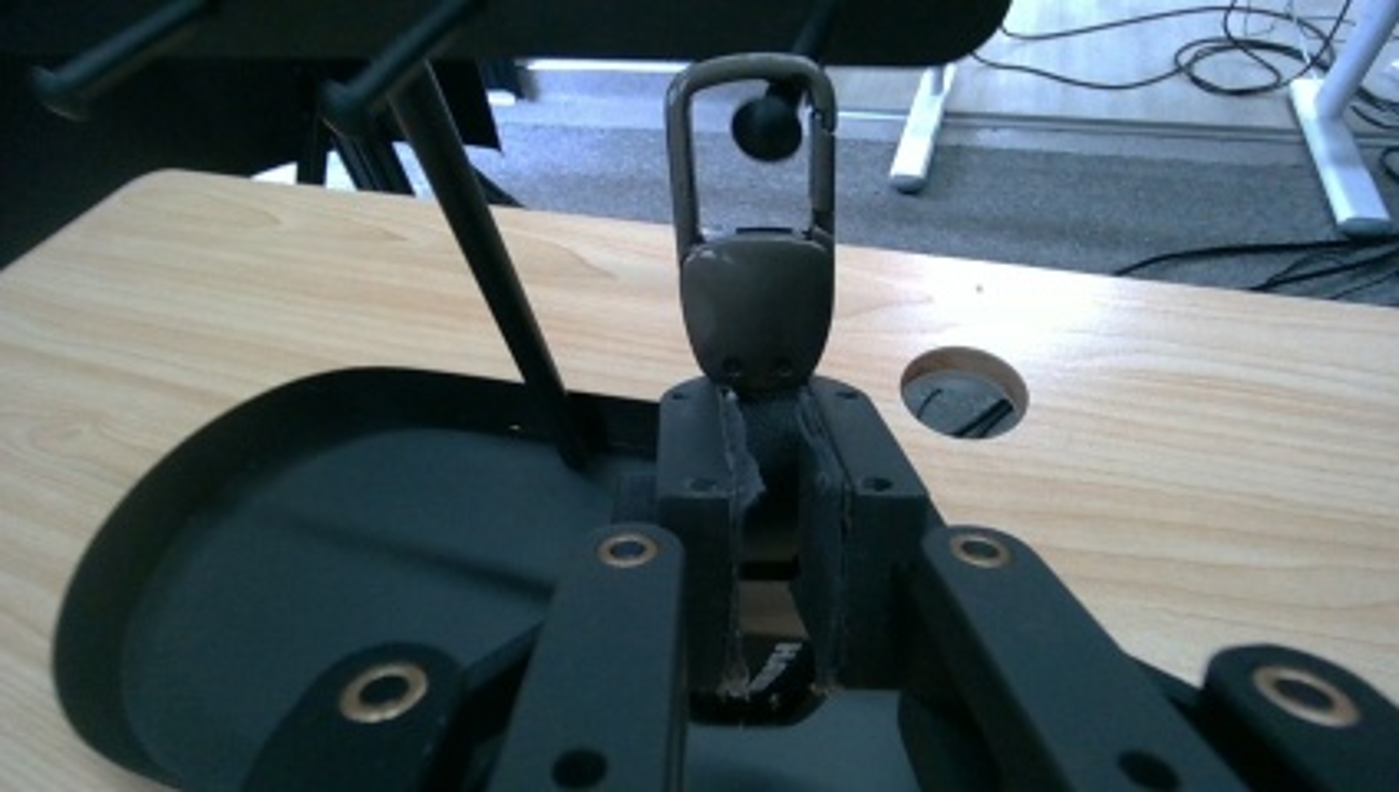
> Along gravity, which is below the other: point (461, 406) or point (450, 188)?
point (461, 406)
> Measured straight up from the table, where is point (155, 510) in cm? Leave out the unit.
1.9
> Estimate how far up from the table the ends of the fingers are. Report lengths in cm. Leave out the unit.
14.0
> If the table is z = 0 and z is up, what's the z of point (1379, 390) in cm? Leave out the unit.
0.0
